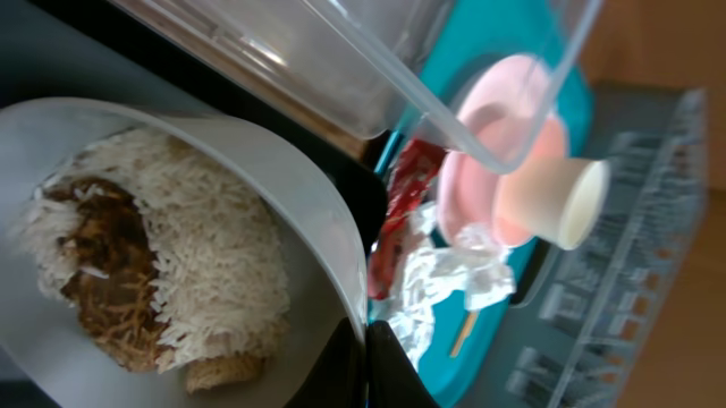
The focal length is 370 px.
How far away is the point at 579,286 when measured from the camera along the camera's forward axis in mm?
430

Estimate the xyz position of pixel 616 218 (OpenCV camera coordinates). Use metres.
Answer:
(0.294, 0.016, 0.426)

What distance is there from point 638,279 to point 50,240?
93.1 centimetres

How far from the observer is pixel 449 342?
0.42m

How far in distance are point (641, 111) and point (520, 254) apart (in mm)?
223

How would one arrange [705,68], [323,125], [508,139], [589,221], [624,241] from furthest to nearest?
[705,68] > [624,241] > [589,221] > [323,125] > [508,139]

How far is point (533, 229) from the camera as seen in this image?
0.31 meters

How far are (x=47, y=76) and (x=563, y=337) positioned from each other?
495 millimetres

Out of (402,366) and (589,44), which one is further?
(589,44)

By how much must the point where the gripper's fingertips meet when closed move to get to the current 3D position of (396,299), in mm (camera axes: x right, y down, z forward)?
(23, 30, 153)

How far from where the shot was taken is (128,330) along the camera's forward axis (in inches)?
4.96

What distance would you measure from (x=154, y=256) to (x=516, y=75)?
0.31m

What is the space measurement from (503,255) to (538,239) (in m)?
0.17

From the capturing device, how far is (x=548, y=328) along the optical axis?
0.44 m

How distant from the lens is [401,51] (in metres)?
0.24

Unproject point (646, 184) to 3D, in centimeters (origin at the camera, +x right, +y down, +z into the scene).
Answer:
(32.1, -2.4, 41.6)

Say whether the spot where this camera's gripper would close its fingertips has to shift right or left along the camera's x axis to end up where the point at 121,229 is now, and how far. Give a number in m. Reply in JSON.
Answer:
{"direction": "left", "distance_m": 0.078}

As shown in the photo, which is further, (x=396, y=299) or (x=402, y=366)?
(x=396, y=299)

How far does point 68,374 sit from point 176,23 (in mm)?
143

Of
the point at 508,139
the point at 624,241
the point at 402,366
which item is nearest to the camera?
the point at 402,366

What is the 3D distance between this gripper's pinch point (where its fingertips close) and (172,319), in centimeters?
7.3

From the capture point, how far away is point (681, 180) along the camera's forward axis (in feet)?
2.12

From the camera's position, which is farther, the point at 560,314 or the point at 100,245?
the point at 560,314

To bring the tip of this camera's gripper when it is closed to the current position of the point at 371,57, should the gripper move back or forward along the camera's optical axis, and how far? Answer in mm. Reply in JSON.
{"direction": "forward", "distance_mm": 19}

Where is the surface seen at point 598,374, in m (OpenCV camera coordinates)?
(0.475, 0.345, 0.741)

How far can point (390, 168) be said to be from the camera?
0.24 metres

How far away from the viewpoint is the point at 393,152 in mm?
248
